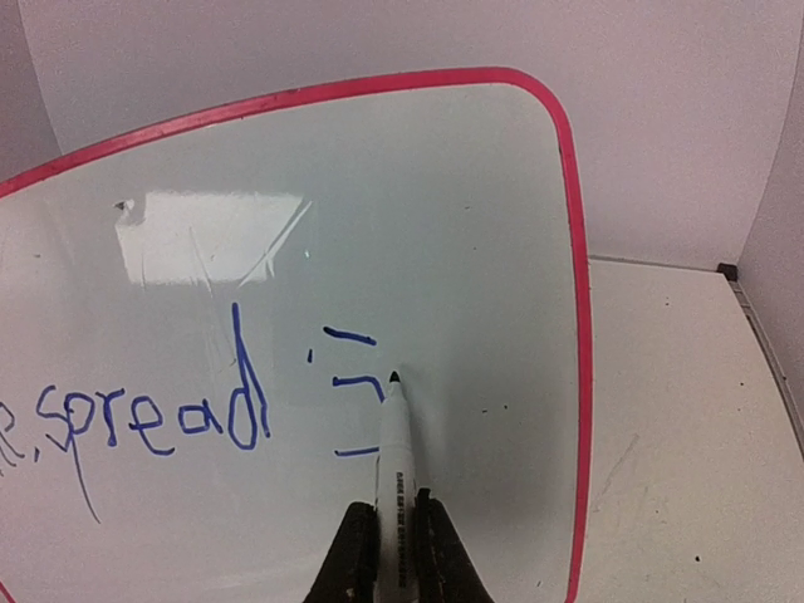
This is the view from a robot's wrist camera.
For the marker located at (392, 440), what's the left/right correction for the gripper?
Left: 0.2 centimeters
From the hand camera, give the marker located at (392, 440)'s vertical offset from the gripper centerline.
Up: 0.5 centimeters
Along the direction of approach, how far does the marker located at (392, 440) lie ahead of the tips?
Around 2.2 centimeters
